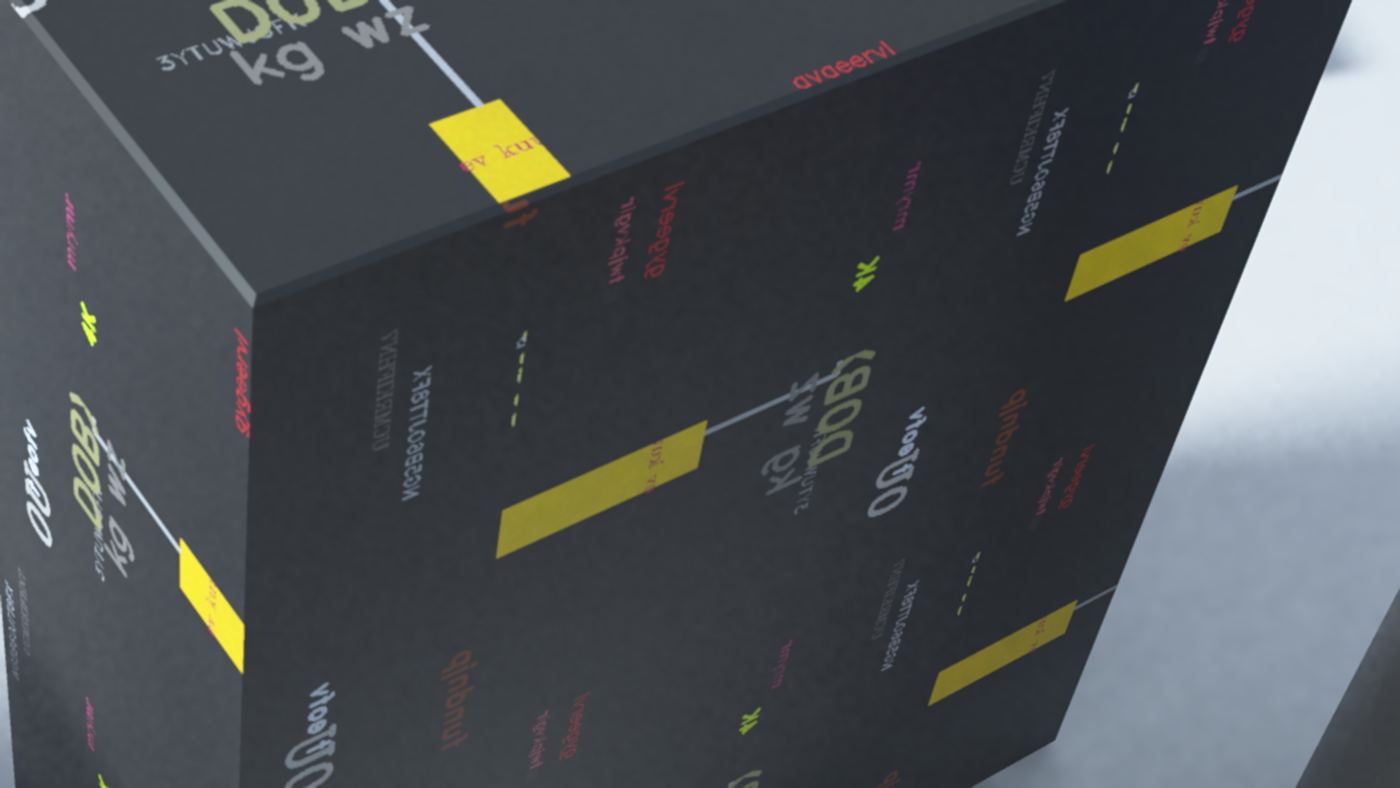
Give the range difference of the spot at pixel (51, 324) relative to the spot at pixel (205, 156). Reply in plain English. The depth gap between the spot at pixel (205, 156) and the farther spot at pixel (51, 324) is 4.0 centimetres.
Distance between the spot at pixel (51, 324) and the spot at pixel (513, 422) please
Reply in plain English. Measured point to point, the spot at pixel (51, 324) and the spot at pixel (513, 422) are 5.6 centimetres apart.
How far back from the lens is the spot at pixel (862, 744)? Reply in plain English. In this image, the depth of the spot at pixel (862, 744) is roughly 41.4 centimetres.
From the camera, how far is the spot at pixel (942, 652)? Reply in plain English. The spot at pixel (942, 652) lies at roughly 40.9 centimetres from the camera.
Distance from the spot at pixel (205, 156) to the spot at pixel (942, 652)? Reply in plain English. Between the spot at pixel (942, 652) and the spot at pixel (205, 156), the distance is 17.8 centimetres.
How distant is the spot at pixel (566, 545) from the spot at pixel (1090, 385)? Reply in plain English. A straight line from the spot at pixel (1090, 385) to the spot at pixel (566, 545) would be 9.4 centimetres long.
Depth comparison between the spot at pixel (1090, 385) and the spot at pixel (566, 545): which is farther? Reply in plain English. Checking the spot at pixel (1090, 385) against the spot at pixel (566, 545), the farther from the camera turns out to be the spot at pixel (1090, 385).
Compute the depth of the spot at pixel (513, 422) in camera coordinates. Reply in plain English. Measured from the camera, the spot at pixel (513, 422) is 29.4 centimetres away.
